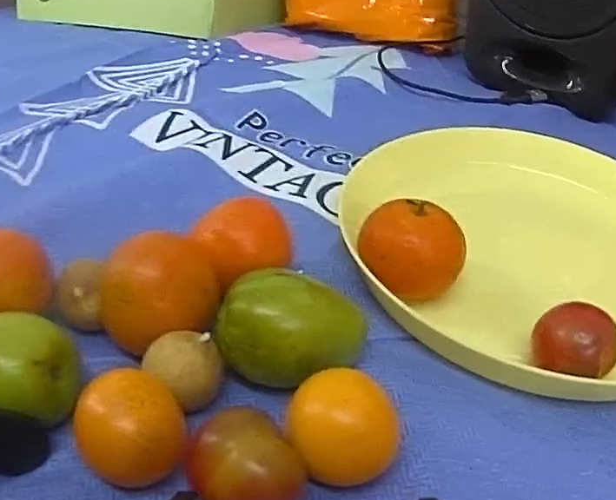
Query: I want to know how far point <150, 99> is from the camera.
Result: About 16.4 in
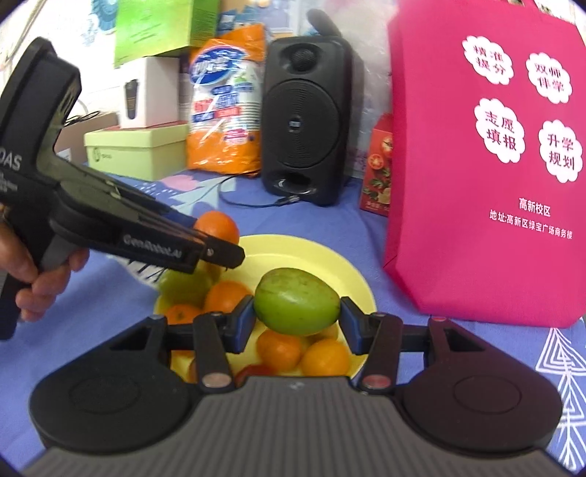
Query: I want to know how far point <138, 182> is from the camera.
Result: About 17.0 in
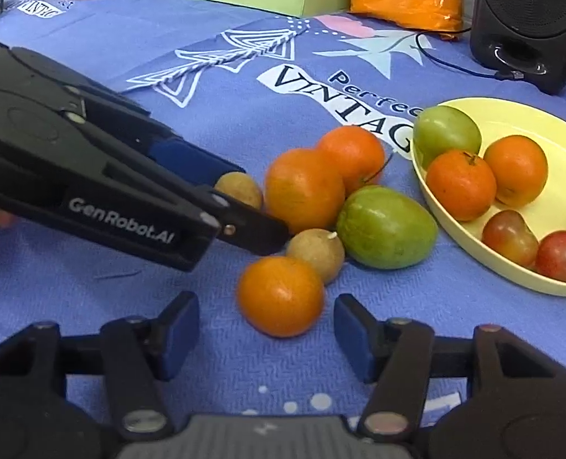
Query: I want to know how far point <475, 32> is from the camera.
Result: About 14.8 in
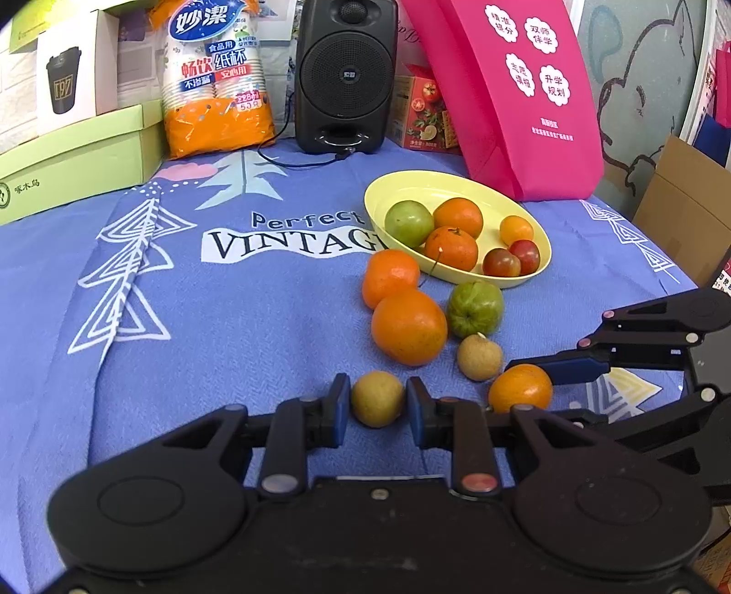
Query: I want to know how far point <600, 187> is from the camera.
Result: About 33.6 in
